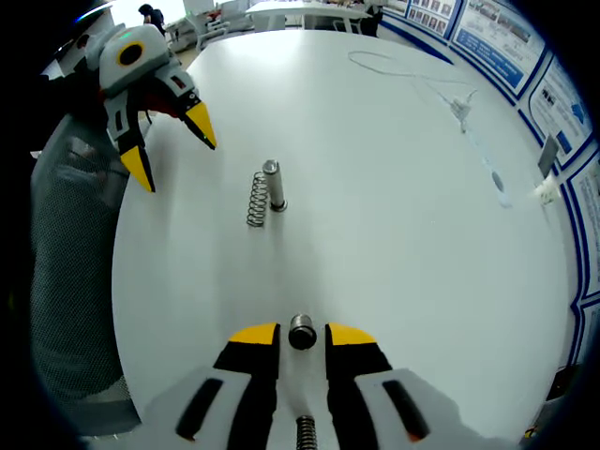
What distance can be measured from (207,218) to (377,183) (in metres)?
0.176

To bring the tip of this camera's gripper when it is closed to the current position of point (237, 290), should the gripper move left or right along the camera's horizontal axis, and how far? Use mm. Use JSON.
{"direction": "left", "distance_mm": 60}

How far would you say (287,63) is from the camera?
11.31 inches

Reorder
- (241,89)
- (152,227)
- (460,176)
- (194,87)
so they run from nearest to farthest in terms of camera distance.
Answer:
(194,87) < (152,227) < (460,176) < (241,89)

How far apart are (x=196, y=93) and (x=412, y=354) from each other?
32.2 cm

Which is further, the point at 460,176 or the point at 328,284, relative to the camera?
the point at 460,176

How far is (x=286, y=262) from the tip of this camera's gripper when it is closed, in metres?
0.057

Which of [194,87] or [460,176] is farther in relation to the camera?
[460,176]

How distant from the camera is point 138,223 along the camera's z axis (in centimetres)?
17.2

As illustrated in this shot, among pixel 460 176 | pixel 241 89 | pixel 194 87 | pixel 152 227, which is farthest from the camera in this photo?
pixel 241 89

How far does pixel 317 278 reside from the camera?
16.1 cm

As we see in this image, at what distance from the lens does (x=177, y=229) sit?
0.172m

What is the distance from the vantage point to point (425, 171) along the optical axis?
0.205m

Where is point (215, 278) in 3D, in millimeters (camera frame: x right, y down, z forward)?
(-78, 41, 158)

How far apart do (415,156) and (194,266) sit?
0.925ft

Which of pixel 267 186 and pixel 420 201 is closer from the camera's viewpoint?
pixel 267 186

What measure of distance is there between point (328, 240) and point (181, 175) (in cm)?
18.1

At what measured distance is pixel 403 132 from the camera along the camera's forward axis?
0.739 ft

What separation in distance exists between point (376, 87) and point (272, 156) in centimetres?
24.7

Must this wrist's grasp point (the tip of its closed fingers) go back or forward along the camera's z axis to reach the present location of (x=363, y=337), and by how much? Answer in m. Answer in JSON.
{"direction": "back", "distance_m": 0.044}

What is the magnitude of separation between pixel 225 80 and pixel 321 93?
18.7 cm

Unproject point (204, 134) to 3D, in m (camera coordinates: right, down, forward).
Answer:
(-0.088, -0.087, 0.145)

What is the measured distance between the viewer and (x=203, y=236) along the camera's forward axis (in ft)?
0.558

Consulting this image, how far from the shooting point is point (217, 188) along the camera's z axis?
0.187 metres

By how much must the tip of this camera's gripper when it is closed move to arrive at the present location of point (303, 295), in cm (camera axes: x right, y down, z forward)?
(-0.4, -0.9, 3.1)

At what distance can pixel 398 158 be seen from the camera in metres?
0.208

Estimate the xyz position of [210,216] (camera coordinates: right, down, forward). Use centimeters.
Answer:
(-9.0, -1.5, 17.7)
